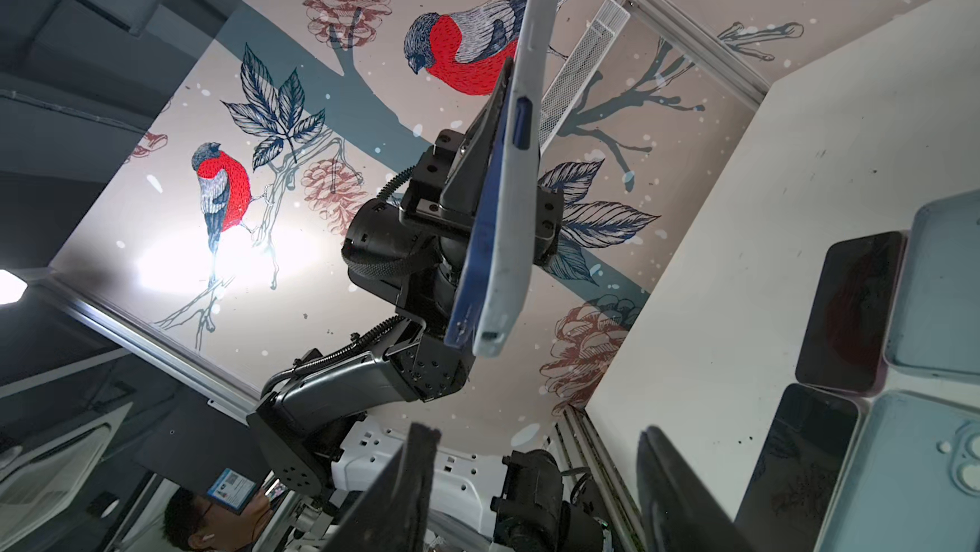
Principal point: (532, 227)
**Output the position of the phone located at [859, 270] minus the position of the fingertips, along camera axes x right, y down, z forward, in mm.**
308, -13, 263

